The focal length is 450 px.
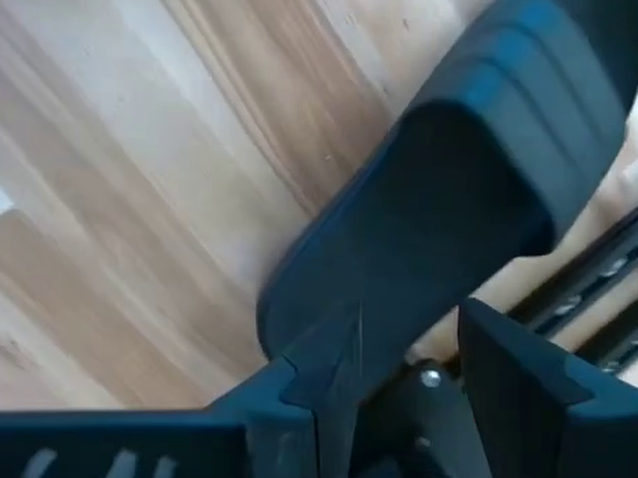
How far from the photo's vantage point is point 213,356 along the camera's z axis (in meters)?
0.24

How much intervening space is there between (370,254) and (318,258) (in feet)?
0.09

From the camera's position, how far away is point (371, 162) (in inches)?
8.74

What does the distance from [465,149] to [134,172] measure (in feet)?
0.52

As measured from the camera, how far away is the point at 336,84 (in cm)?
22.1

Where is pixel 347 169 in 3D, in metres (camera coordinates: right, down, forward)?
(0.015, -0.036, 0.230)

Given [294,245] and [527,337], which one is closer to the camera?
[527,337]

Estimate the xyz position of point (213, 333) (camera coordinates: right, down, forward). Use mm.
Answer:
(-53, 49, 239)

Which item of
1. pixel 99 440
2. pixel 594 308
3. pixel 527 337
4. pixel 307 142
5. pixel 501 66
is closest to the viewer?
pixel 99 440

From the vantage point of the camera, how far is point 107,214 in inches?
8.67

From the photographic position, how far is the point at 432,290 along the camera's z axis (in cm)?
24.2

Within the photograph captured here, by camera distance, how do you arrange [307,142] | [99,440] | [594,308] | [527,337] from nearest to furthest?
[99,440] → [527,337] → [307,142] → [594,308]

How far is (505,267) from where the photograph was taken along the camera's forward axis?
0.25m

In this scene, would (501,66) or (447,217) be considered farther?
(447,217)

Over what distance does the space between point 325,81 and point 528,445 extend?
7.54 inches

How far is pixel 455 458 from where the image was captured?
241 mm

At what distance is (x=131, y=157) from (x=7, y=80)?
0.181 feet

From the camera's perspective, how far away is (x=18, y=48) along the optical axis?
202 millimetres

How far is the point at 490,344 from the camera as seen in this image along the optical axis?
8.1cm

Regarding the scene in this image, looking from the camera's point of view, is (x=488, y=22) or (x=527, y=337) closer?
(x=527, y=337)

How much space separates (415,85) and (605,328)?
192 mm

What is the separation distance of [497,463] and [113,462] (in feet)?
0.23

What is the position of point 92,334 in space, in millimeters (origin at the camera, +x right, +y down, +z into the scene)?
(-109, 47, 231)
